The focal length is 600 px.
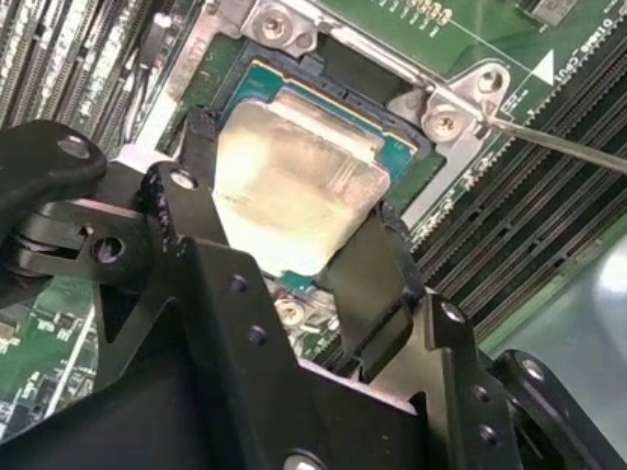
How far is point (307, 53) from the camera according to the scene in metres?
0.135

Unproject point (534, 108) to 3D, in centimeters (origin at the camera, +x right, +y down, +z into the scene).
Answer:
(5.2, -3.0, 14.9)

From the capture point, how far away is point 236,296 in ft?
0.271

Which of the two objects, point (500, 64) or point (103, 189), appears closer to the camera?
point (103, 189)

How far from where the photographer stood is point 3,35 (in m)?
0.126

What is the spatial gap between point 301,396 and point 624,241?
0.134m

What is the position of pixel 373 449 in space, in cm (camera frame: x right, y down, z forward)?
(0.8, 2.9, 8.2)

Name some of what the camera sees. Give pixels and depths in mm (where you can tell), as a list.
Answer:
- thin wire locking lever [612, 162]
- processor chip [299, 174]: 143 mm
- socket [266, 20]: 126 mm

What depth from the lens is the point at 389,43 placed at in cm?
13.6

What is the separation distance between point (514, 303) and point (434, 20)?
90 mm

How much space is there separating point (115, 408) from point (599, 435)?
0.273 feet

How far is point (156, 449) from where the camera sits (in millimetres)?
64

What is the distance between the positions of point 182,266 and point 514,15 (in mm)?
94

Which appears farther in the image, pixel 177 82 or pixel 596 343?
pixel 596 343

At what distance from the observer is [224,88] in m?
0.138

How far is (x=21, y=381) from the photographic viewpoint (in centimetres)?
19.8

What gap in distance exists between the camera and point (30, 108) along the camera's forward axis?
137mm

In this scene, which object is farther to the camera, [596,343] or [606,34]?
[596,343]
